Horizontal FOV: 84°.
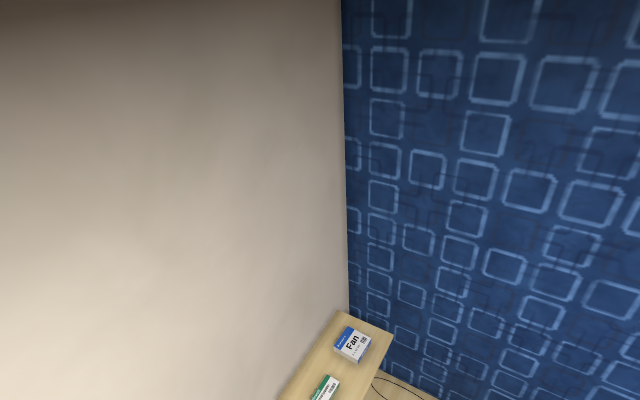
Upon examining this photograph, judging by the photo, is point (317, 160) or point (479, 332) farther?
point (479, 332)

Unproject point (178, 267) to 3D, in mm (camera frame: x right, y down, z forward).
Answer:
(-260, 124, 648)

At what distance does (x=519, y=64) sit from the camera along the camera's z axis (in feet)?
2.489

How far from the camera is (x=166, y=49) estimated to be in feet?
1.712

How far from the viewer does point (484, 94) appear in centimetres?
82.5

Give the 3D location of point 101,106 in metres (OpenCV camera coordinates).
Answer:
(-0.287, -0.123, 0.464)

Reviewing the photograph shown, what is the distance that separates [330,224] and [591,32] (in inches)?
31.49

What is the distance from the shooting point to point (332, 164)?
1074 millimetres

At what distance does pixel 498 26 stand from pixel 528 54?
8.6cm

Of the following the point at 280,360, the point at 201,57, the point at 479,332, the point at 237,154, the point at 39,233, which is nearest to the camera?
the point at 39,233

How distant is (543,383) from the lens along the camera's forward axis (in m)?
1.190

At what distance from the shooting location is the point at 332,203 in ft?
3.750

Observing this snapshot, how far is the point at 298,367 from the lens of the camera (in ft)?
4.048

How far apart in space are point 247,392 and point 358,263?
599 millimetres

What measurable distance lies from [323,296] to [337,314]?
17.9 centimetres

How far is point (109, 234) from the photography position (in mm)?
518

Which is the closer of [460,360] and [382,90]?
[382,90]

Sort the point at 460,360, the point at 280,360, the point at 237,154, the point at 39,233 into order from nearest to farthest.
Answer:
1. the point at 39,233
2. the point at 237,154
3. the point at 280,360
4. the point at 460,360

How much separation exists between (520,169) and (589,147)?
0.143 metres

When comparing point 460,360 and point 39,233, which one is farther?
point 460,360

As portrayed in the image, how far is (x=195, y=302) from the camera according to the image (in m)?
0.710

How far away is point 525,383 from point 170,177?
1.346 meters

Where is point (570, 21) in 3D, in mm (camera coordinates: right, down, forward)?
(481, -343, 679)
